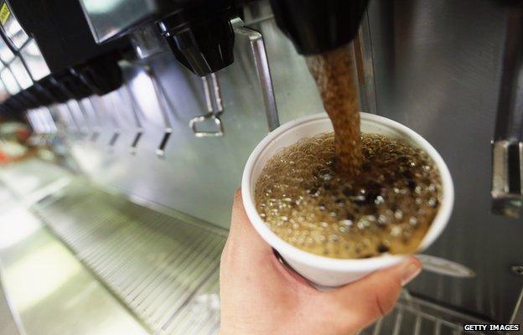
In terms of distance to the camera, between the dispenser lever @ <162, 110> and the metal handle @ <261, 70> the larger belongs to the dispenser lever.
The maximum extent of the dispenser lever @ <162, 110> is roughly 9.0 centimeters.
